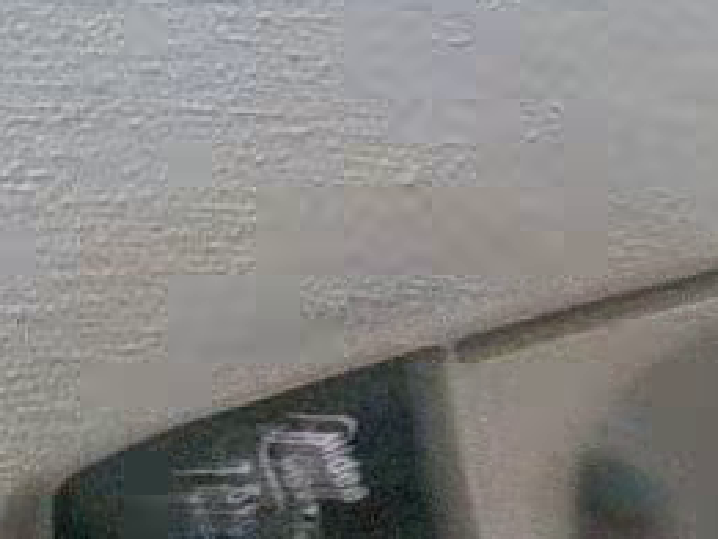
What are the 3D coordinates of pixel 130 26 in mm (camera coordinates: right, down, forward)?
(-76, -81, 386)

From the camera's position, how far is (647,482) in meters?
0.269

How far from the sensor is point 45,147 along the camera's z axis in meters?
0.389

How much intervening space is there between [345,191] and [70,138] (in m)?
0.103

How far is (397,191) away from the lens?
17.33 inches

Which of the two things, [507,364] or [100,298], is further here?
[100,298]

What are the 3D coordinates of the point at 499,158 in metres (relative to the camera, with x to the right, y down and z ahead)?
(0.057, -0.045, 0.449)

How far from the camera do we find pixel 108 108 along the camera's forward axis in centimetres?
39.2

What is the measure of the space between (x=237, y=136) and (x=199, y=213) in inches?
1.24

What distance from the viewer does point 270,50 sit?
405mm

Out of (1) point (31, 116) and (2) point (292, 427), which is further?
(1) point (31, 116)

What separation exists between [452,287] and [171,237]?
0.393ft

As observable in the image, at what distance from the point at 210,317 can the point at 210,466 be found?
0.580ft

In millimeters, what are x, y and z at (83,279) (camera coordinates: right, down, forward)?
(-99, 4, 409)

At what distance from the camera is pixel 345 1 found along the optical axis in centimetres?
40.7

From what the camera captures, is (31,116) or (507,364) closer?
(507,364)

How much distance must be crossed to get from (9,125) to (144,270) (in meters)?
0.070

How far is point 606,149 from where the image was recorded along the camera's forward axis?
46.5 centimetres

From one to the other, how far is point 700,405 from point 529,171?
19.1 centimetres

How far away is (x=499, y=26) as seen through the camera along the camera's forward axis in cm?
42.9

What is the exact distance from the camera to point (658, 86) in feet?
1.512
